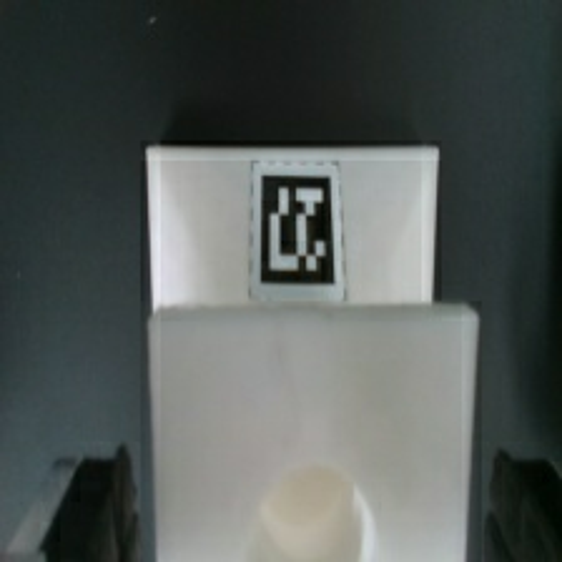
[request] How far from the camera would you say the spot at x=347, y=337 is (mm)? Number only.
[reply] 68
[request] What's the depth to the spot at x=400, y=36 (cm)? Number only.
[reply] 12.4
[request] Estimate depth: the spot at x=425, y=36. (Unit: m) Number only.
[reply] 0.124
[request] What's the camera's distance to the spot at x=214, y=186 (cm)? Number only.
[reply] 11.6
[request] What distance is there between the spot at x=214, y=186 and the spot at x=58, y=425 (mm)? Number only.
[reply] 71
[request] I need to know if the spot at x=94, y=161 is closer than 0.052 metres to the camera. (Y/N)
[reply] N.
